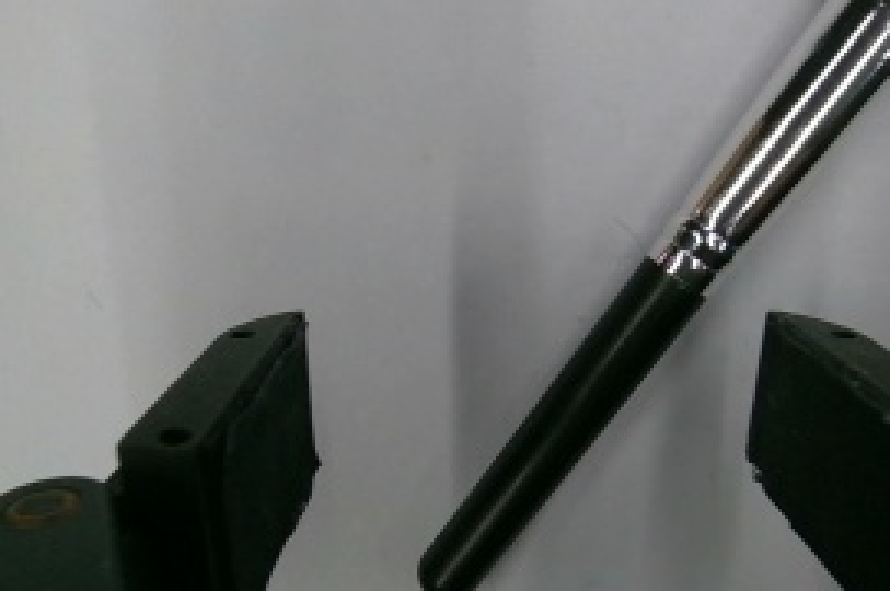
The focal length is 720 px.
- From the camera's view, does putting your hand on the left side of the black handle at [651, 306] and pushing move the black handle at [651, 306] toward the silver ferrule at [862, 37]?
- Yes.
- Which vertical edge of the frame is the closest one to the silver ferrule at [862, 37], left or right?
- Right.
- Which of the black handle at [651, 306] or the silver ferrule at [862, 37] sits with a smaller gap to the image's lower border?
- The black handle.
